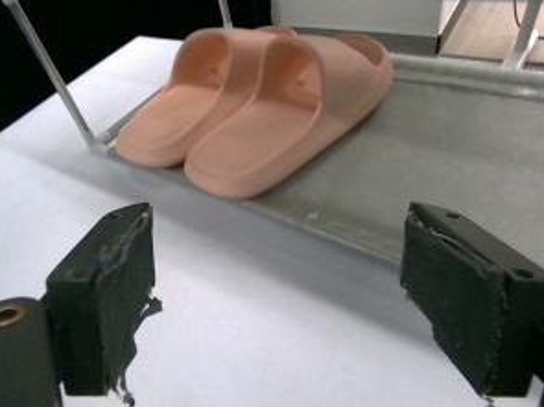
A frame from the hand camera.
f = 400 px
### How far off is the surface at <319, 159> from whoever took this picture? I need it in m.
0.367 metres

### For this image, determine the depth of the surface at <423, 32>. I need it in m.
1.647 metres

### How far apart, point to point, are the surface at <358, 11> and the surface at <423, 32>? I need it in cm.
28.4 centimetres

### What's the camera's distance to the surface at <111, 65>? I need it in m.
0.585 metres

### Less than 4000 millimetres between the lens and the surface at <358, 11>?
yes

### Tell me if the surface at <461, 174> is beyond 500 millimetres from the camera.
no

